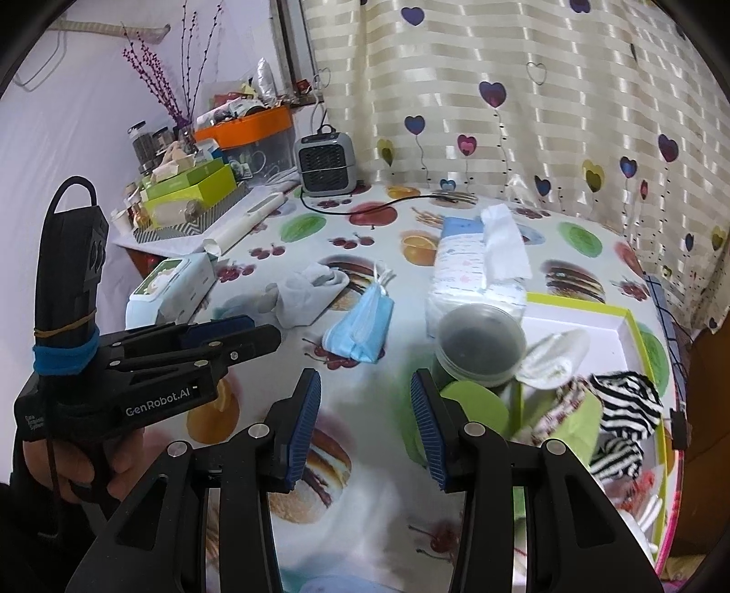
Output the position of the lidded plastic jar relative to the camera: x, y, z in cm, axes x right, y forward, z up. (8.1, 18.5, -2.6)
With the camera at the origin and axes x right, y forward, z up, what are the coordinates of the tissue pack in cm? (9.9, 22.6, 3.6)
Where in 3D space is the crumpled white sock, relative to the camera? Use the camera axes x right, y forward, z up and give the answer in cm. (-5.8, 27.4, 1.3)
